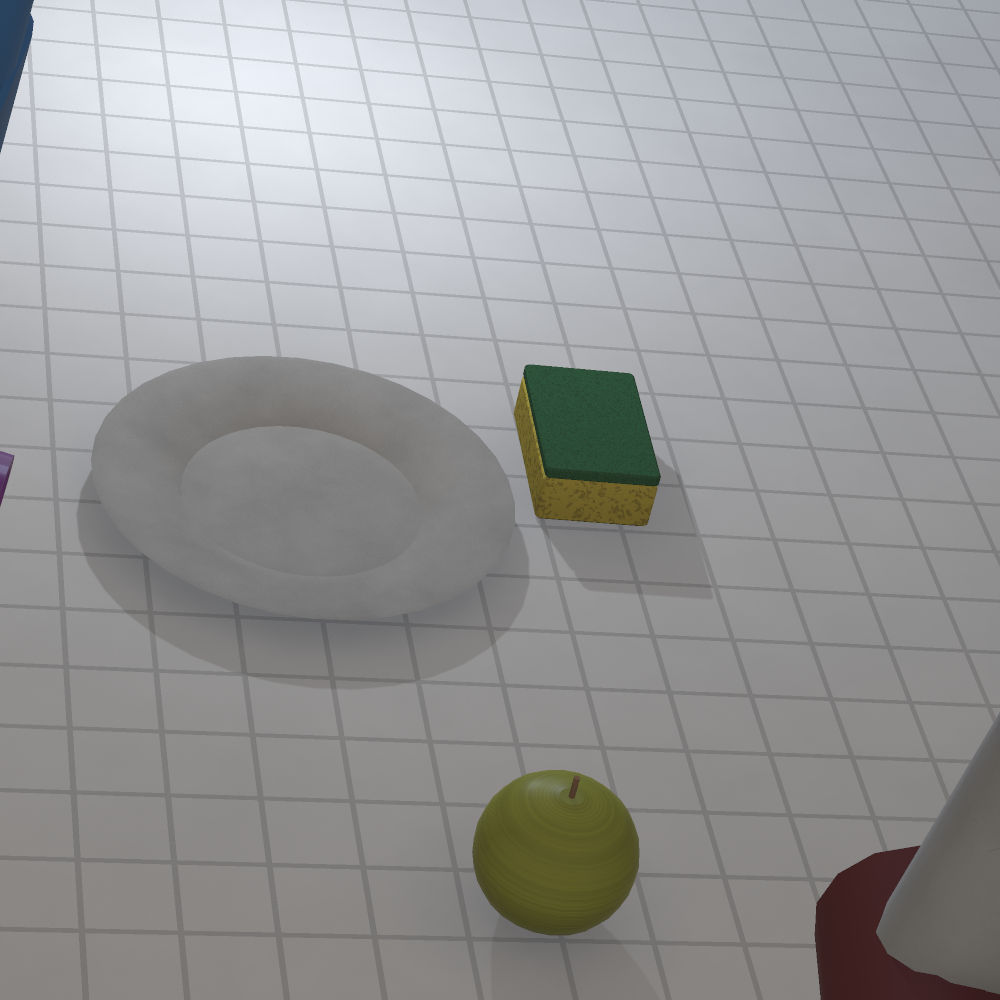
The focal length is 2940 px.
[request] The plate at (303, 488) and the spot at pixel (880, 155): which one is nearer to the camera?
[reply] plate at (303, 488)
[request] How far does the camera sit from the sponge at (586, 446) in meters?
[reply] 1.40
[request] Estimate depth: the spot at pixel (262, 569). Answer in meters.
[reply] 1.32
[request] Could you check if the spot at pixel (882, 657) is closer to the camera than 2.3m? (Y/N)
[reply] Y
[request] How far do you reckon the sponge at (586, 446) is from the plate at (303, 488) in meters?
[reply] 0.14
[request] In this picture, how far from the camera is the spot at pixel (511, 569) in meters?
[reply] 1.36
[request] Find the distance between the spot at pixel (498, 812) and the camera. Answer in meters.
[reply] 1.15
